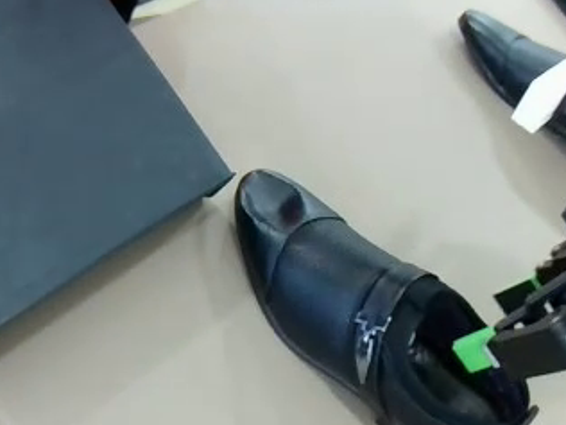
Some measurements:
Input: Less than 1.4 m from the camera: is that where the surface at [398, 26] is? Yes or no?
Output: Yes
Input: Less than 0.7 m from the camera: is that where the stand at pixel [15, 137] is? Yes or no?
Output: Yes
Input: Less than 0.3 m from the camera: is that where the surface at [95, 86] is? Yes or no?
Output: No
